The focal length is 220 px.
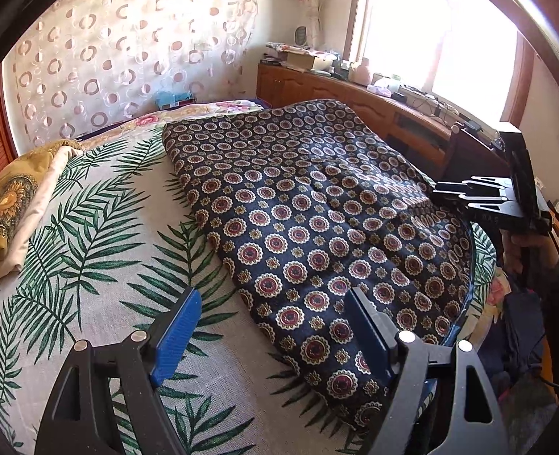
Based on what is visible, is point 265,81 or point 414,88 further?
point 265,81

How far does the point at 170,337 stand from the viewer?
71 mm

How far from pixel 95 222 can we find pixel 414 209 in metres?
0.29

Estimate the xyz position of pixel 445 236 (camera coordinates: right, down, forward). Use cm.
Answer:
(15.4, 0.7, 16.6)

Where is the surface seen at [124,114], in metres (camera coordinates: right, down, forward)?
(-1.256, -0.942, 1.337)

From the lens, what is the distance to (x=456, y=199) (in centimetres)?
18.8

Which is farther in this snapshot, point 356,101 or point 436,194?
point 356,101

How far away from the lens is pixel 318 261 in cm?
14.1

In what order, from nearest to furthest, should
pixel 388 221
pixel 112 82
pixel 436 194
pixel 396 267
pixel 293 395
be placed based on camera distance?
pixel 293 395
pixel 396 267
pixel 388 221
pixel 436 194
pixel 112 82

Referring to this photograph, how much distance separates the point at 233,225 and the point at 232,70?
6.761ft

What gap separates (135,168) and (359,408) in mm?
297

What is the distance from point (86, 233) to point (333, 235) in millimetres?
210

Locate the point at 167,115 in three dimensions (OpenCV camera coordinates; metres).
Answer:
(-0.628, -0.644, 1.044)

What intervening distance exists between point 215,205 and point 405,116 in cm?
126.9

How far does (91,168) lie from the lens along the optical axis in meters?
0.21

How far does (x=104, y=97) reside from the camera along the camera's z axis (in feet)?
3.71

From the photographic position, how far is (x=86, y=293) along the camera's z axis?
4.28 inches

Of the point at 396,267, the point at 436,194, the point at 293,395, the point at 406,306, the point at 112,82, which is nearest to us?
the point at 293,395

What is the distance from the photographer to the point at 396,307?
0.12 meters

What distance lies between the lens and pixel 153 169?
0.712ft

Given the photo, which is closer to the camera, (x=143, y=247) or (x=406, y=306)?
(x=406, y=306)

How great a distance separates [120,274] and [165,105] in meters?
1.80

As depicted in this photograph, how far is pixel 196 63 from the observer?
4.625 ft
